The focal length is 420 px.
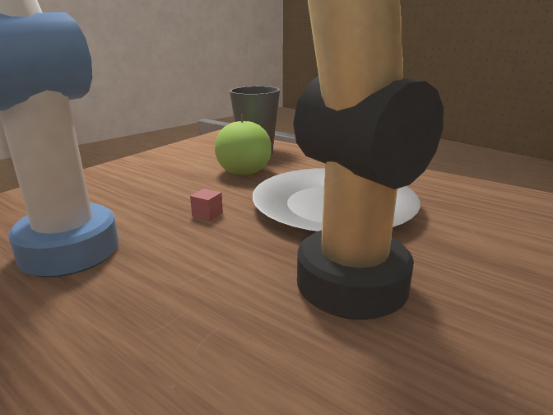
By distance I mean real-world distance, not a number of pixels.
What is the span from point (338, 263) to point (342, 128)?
0.340 ft

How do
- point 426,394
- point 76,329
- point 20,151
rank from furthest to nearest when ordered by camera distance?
point 20,151 → point 76,329 → point 426,394

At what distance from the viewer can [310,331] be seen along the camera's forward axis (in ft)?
0.967

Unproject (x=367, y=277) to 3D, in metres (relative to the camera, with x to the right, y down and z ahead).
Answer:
(0.063, 0.049, 0.294)

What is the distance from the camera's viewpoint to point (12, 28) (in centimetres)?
28.7

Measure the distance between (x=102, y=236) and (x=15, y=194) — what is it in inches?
9.68

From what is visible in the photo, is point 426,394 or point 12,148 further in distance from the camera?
point 12,148

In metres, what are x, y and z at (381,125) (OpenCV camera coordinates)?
(0.060, -0.047, 0.243)

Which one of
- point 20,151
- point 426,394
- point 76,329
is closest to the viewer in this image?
point 426,394

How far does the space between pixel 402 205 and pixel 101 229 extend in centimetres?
31.0

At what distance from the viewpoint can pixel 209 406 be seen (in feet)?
0.777

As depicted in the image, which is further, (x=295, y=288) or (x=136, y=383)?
(x=295, y=288)

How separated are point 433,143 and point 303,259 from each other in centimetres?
12.3

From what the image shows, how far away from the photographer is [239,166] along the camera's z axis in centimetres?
55.4

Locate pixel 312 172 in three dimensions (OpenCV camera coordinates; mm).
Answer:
(48, -46, 557)

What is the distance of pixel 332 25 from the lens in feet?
0.772

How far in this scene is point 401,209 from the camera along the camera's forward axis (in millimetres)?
452

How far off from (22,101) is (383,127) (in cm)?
26.4

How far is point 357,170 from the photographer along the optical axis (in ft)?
0.880

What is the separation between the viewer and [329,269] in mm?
303

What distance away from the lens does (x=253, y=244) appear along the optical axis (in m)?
0.407

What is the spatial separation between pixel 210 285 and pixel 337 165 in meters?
0.148
